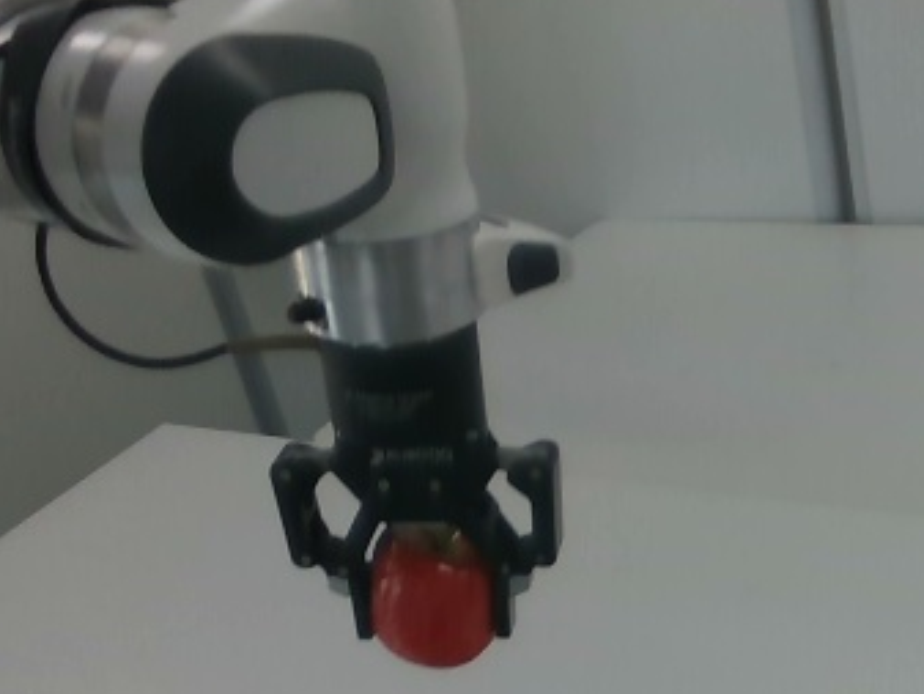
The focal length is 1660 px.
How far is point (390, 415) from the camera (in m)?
0.78
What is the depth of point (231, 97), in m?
0.64
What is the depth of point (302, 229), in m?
0.68
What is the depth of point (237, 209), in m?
0.65
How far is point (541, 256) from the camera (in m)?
0.80
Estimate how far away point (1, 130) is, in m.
0.69
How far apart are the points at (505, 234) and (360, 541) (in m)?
0.17
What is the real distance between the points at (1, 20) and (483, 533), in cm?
31.1
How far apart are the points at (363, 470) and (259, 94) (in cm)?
22.6
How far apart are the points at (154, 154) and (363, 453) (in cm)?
21.4
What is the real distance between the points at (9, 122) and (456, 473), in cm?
25.3
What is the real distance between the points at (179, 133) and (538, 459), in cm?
24.4
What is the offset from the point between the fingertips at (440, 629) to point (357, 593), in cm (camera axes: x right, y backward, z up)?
-3.9, 2.0, 1.9
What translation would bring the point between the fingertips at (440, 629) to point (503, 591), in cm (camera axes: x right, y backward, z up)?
3.6, 2.6, 2.0
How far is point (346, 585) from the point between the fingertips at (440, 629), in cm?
5.4
